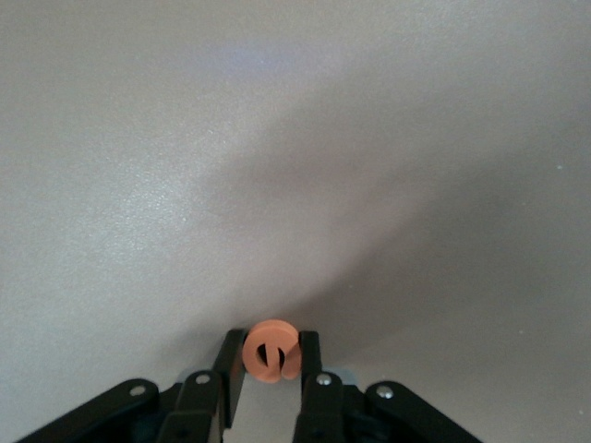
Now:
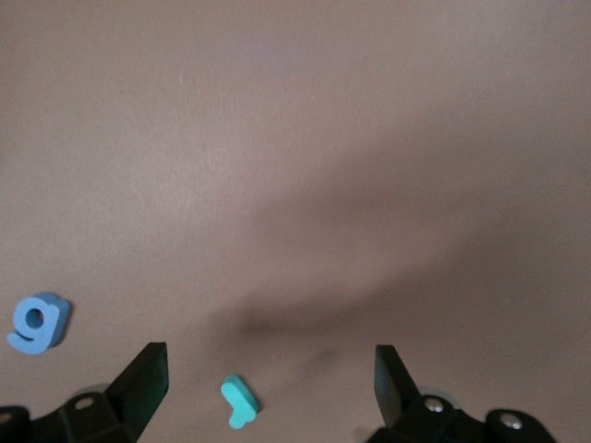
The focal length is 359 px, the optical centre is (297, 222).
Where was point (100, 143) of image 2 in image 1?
[93, 297]
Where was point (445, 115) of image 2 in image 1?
[497, 221]
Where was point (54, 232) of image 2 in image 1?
[51, 404]
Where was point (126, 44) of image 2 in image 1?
[109, 180]
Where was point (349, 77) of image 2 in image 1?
[382, 191]
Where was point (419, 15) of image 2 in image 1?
[456, 112]
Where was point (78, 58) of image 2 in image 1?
[52, 203]
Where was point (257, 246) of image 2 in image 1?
[297, 391]
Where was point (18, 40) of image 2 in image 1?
out of view
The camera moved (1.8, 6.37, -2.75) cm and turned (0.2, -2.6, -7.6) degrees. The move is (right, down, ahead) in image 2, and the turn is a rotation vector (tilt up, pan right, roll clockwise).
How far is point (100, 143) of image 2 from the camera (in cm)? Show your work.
Same point in image 1: (93, 297)
Lens distortion: small
Corrected for the turn = (93, 297) rotated by (-0.2, 2.6, 7.6) degrees = (106, 271)
Shift in y = 271 - 143 = 128 px
Pixels from centre = 271 - 222 = 49 px
Depth = (focal length × move down - pixels from centre × move ahead) / shift = (359 × 6.37 - 49 × (-2.75)) / 128 = (2286.83 - (-134.75)) / 128 = 2421.58 / 128 = 18.9 cm
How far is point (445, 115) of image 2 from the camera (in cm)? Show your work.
Same point in image 1: (497, 221)
Lens distortion: small
Corrected for the turn = (497, 221) rotated by (-0.2, 2.6, 7.6) degrees = (517, 251)
Shift in y = 251 - 115 = 136 px
Pixels from centre = 251 - 222 = 29 px
Depth = (focal length × move down - pixels from centre × move ahead) / shift = (359 × 6.37 - 29 × (-2.75)) / 136 = (2286.83 - (-79.75)) / 136 = 2366.58 / 136 = 17.4 cm
